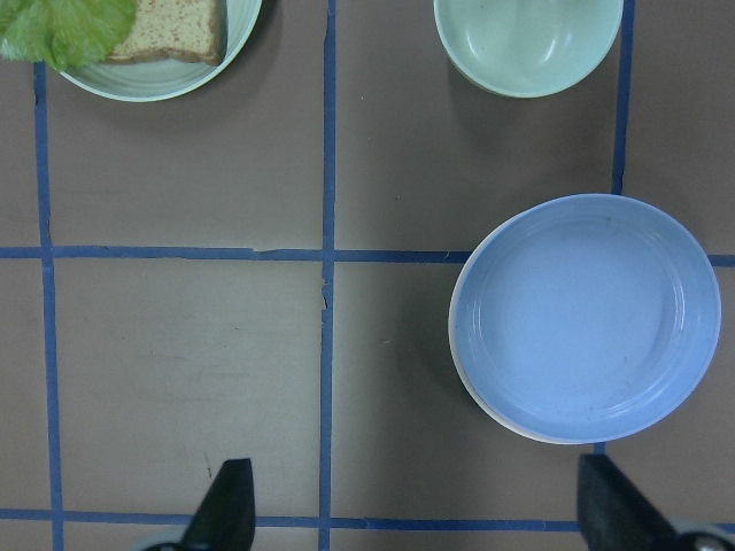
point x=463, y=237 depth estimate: 17.8in
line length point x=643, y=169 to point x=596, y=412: 8.2in
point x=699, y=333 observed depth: 16.8in
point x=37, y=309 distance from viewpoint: 18.0in
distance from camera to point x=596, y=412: 17.8in
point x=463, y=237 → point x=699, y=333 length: 8.1in
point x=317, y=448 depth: 18.5in
